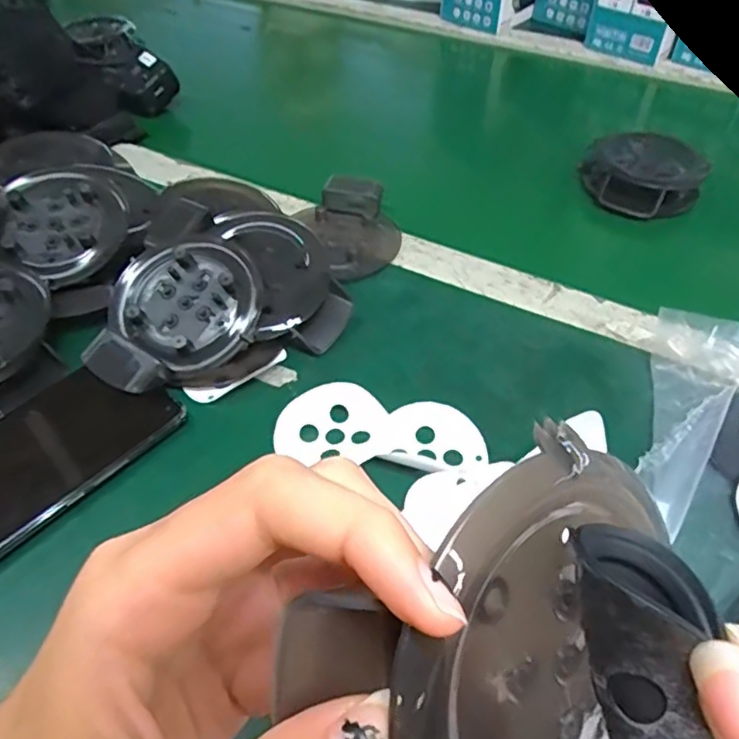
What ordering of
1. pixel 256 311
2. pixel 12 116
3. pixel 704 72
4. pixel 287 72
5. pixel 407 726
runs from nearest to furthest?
pixel 407 726 < pixel 256 311 < pixel 12 116 < pixel 704 72 < pixel 287 72

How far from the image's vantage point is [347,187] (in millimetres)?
461

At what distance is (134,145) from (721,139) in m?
0.63

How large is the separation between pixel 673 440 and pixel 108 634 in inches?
10.60

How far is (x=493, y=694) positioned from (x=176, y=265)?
11.93 inches

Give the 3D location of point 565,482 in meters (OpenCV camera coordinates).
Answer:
(0.042, 0.024, 0.131)

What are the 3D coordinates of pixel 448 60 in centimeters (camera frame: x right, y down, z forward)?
(10.3, -40.2, 80.1)

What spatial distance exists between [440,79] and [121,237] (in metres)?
0.60

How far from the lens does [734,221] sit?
74.3 centimetres

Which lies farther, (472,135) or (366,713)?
(472,135)

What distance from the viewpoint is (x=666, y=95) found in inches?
27.17

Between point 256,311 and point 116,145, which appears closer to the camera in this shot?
point 256,311

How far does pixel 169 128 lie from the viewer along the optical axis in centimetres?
60.4

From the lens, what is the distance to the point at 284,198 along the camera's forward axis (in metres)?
0.48

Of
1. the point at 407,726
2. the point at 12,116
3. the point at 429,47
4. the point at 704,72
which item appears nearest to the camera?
the point at 407,726

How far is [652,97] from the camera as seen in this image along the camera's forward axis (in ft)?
2.29

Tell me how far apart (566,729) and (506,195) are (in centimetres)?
86.1

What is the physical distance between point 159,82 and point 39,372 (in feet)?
1.16

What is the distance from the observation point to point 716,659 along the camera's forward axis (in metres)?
0.11

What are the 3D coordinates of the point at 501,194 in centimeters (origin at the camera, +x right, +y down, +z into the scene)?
(19.6, -25.9, 91.6)

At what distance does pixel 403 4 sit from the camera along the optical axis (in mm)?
802

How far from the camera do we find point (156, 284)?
363 mm

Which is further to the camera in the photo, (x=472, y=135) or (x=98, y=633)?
(x=472, y=135)
